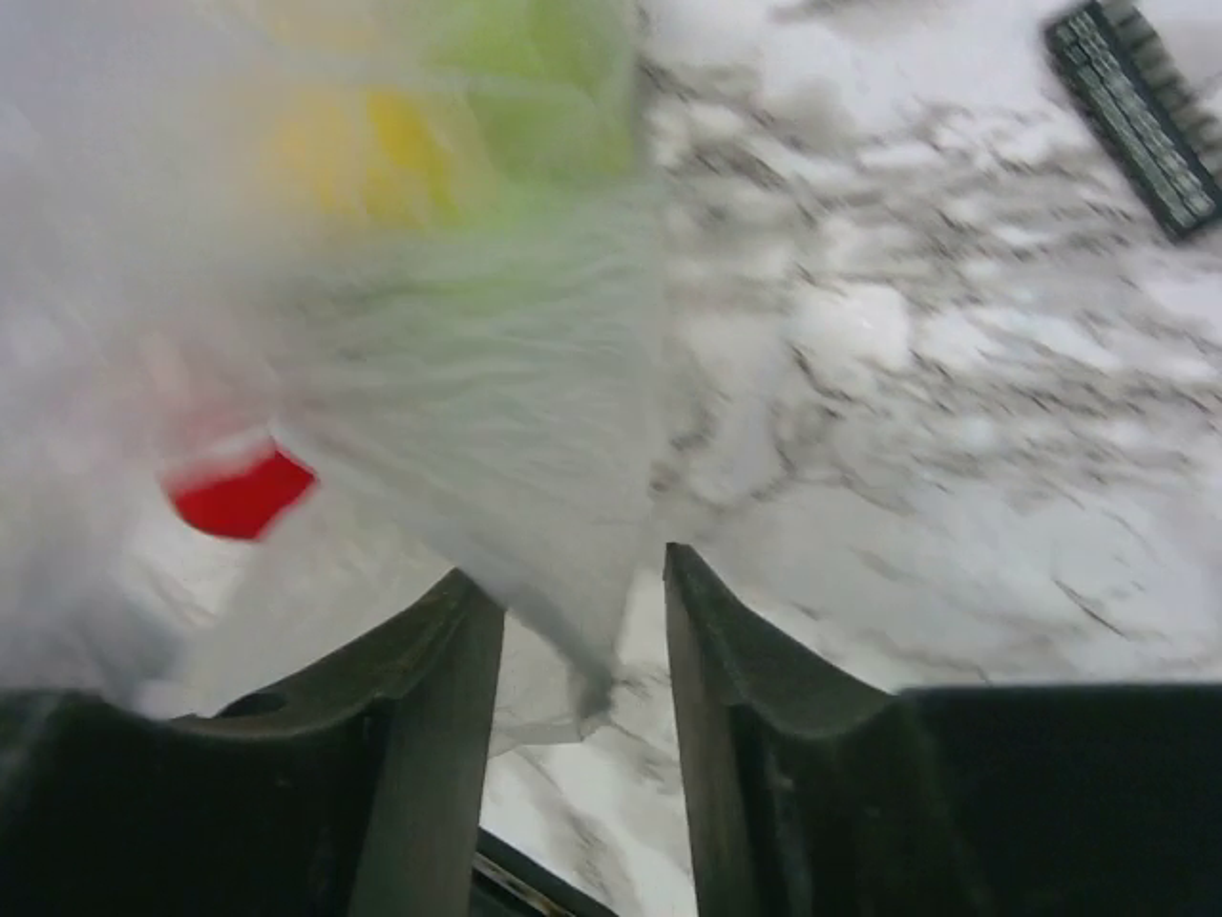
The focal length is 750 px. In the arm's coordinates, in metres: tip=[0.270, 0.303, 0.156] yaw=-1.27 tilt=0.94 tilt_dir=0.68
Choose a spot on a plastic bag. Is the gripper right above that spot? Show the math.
Plastic bag: pixel (354, 230)
Spot straight below the gripper: (774, 506)
Offset right in the picture ≈ -0.158 m
Offset up in the picture ≈ 0.111 m
Picture right, in the arm's axes = (cos(yaw), sin(yaw)) = (cos(-1.27), sin(-1.27)) = (0.296, -0.955)
Picture up, in the arm's axes = (-sin(yaw), cos(yaw)) = (0.955, 0.296)
Move = offset right × picture right + offset up × picture up = -0.158 × (0.296, -0.955) + 0.111 × (0.955, 0.296) = (0.059, 0.184) m
New position = tip + move = (0.270, 0.303) + (0.059, 0.184) = (0.329, 0.487) m
Length of the move = √(0.059² + 0.184²) = 0.193 m
Lined up (within 0.02 m)? 0.193 ≥ 0.02, so no
